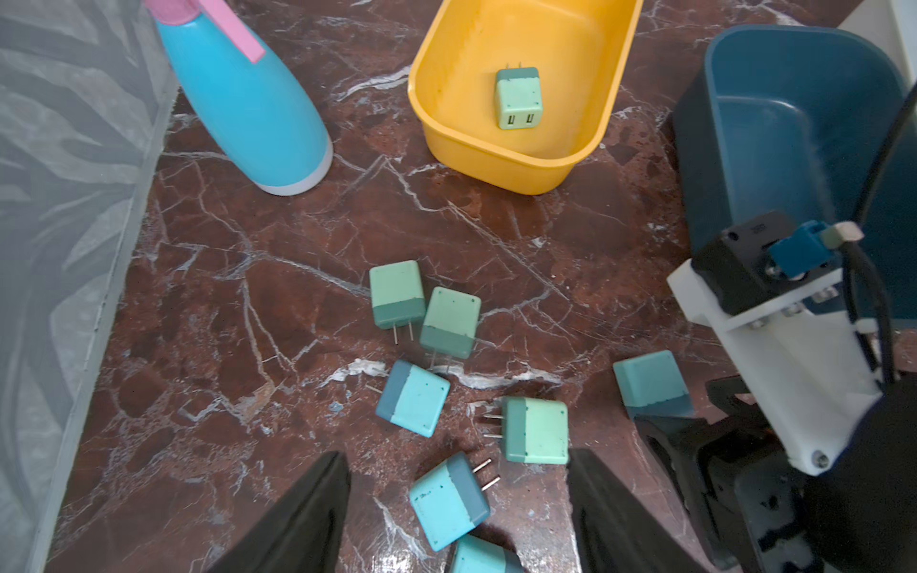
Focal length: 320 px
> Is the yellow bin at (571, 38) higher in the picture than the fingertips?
Yes.
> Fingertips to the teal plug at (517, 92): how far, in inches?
Roughly 12.0 in.
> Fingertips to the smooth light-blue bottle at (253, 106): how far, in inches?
Roughly 10.1 in.
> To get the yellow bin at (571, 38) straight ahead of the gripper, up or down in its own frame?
Up.
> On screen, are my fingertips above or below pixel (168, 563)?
Above.
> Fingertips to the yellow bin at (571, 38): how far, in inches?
Roughly 16.2 in.
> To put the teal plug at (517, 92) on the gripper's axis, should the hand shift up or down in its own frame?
Up.
